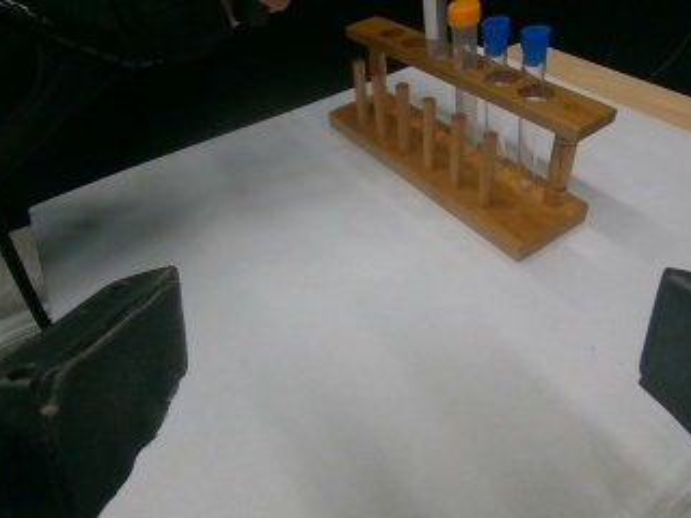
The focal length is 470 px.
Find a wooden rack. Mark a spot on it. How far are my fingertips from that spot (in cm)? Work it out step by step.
Where the fingertips would meet: at (401, 285), depth ≈ 11.2 cm
Wooden rack: at (519, 208), depth ≈ 32.4 cm
Ahead = object depth - fingertip depth = 32.4 - 11.2 = 21.2 cm
Right of the fingertips ≈ 9.8 cm
Down from the fingertips ≈ -4.1 cm
Straight-line distance = sqrt(ahead^2 + right^2 + down^2) = sqrt(21.2^2 + 9.8^2 + (-4.1)^2) = 23.7 cm
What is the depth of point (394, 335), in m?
0.276
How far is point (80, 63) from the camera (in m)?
0.271
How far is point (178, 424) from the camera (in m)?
0.248
